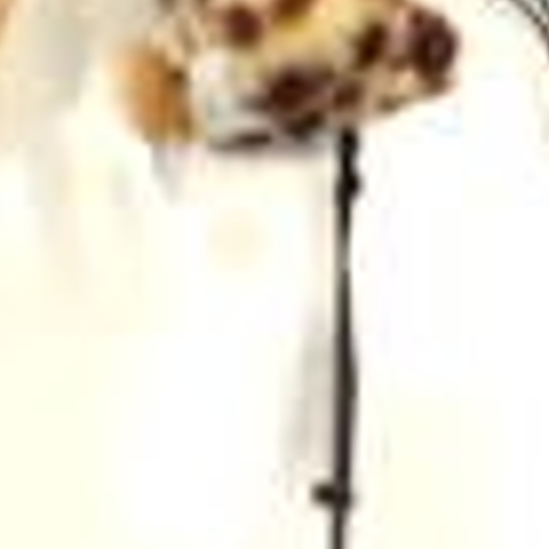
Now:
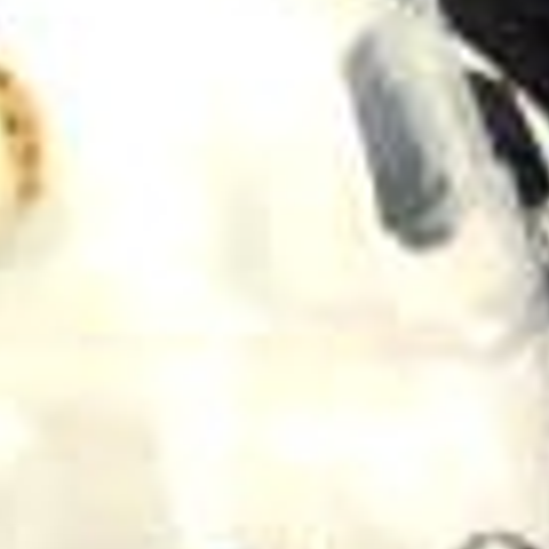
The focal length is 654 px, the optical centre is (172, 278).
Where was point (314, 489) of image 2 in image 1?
out of view
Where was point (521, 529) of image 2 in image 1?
out of view
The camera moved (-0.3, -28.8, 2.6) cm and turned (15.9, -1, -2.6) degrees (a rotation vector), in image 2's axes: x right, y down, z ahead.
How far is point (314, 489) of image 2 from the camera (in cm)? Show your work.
Same point in image 1: out of view, so can't triangulate
Estimated depth ≈ 35.1 cm
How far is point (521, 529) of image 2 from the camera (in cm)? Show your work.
Same point in image 1: out of view, so can't triangulate
Estimated depth ≈ 37.9 cm
